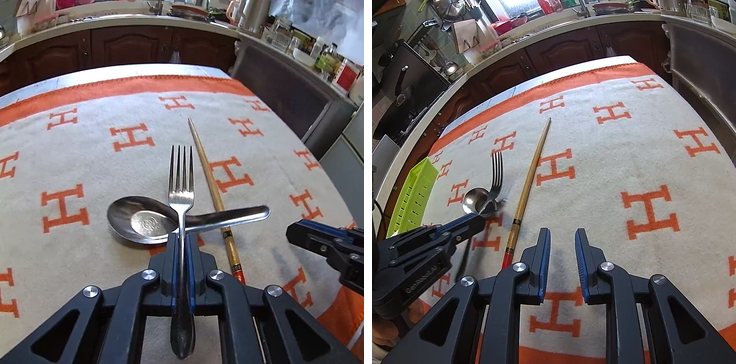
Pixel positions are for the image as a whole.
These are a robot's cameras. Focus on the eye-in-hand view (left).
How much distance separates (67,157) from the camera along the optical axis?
17.6 cm

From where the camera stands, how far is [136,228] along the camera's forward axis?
0.139m

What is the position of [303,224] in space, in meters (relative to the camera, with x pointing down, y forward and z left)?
(0.035, 0.136, -0.107)

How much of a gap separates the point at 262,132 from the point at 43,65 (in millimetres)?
875

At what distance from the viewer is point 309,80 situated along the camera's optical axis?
19.39 inches

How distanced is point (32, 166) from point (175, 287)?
0.198m

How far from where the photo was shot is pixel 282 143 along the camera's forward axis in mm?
269

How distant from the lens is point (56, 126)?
0.664ft

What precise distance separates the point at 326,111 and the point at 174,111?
0.584 meters

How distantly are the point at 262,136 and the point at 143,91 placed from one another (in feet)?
0.677

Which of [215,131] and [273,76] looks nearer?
[215,131]

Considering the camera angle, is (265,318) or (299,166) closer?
(265,318)

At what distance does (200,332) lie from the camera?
104 mm

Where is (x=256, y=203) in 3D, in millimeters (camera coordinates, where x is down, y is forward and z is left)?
(22, 185, -79)

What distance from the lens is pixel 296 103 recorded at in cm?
59.0

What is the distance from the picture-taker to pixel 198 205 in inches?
6.72

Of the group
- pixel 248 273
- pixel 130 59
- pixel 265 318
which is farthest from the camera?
pixel 130 59
